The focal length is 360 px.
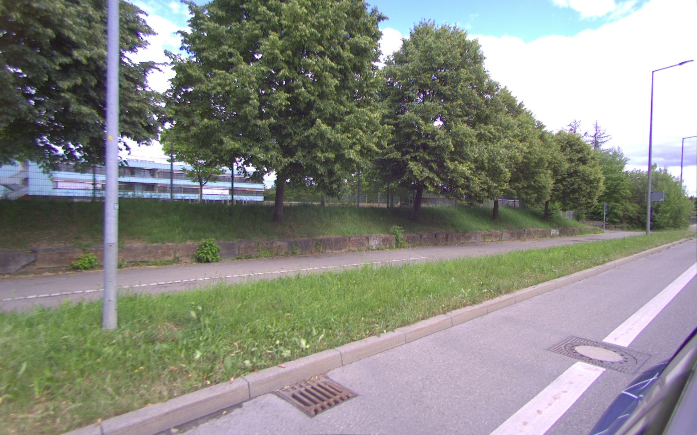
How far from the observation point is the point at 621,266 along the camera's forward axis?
10423mm

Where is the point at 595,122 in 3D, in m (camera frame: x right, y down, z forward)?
(37.19, -12.94, 53.36)

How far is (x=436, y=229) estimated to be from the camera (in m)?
19.6

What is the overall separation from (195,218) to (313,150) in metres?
5.28

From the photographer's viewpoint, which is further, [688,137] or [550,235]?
[688,137]

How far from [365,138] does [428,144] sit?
21.7 feet

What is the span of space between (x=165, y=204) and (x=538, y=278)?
40.8 ft

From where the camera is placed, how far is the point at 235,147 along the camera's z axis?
11345 millimetres

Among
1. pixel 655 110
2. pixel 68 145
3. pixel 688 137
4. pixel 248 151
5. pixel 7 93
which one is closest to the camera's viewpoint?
pixel 7 93

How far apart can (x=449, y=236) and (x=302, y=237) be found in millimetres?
9249

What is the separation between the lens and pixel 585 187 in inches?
1128

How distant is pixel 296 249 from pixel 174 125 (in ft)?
19.8

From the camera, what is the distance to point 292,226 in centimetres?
1478

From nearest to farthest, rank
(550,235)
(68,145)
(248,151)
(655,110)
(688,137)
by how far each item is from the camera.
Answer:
1. (68,145)
2. (248,151)
3. (655,110)
4. (550,235)
5. (688,137)

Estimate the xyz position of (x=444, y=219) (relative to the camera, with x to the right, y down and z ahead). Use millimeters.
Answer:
(6290, 358, 22634)

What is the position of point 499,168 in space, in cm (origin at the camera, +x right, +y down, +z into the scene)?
(758, -209, 1754)

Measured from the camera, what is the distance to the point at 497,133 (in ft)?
61.0

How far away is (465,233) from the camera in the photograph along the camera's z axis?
20709mm

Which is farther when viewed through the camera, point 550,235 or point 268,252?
point 550,235

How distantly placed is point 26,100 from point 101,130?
2.85 m

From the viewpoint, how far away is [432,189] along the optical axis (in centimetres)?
1670

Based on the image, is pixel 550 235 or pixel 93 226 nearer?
pixel 93 226

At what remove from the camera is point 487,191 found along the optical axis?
58.0ft
